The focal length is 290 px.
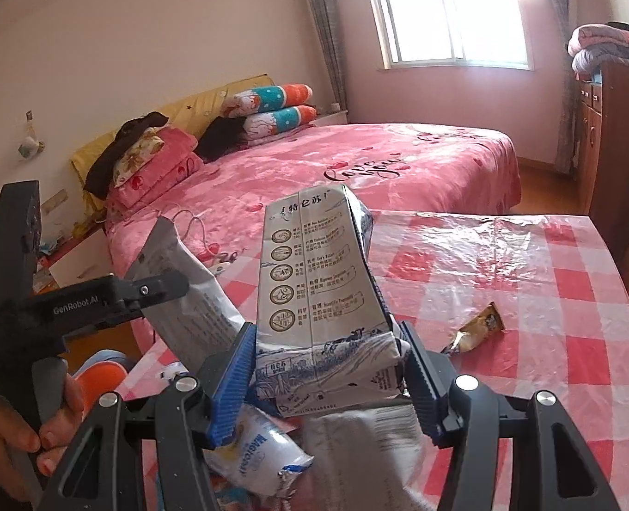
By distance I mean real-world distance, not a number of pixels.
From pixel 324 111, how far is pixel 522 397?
3183 millimetres

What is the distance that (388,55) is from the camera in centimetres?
225.3

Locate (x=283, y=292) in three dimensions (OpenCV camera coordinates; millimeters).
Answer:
(-14, 17, 126)

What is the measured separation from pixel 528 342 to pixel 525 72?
242.6cm

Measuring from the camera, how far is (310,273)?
12.8 cm

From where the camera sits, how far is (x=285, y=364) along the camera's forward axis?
10.2 cm

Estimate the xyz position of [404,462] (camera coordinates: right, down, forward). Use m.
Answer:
(0.062, 0.148, 0.156)

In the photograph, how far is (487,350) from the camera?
22.2cm

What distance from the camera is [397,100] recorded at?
7.922 ft

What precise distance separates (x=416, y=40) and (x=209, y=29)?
1.93m

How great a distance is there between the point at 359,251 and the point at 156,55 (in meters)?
2.61

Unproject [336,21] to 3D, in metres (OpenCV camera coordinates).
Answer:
(0.188, -2.463, 2.236)

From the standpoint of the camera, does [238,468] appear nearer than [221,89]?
Yes

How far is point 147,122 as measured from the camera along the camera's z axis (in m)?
1.50

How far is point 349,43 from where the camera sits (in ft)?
7.78

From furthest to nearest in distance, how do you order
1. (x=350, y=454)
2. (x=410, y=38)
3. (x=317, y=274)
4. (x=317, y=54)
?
(x=317, y=54)
(x=410, y=38)
(x=350, y=454)
(x=317, y=274)

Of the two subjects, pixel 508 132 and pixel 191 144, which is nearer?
pixel 191 144

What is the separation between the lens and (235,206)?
1.01 meters

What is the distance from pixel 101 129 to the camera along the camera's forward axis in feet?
5.14

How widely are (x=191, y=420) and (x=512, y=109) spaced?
2628 millimetres

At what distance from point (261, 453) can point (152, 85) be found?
8.324 ft

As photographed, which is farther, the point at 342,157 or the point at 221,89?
the point at 221,89

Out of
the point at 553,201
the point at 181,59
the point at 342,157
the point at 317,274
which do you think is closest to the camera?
the point at 317,274
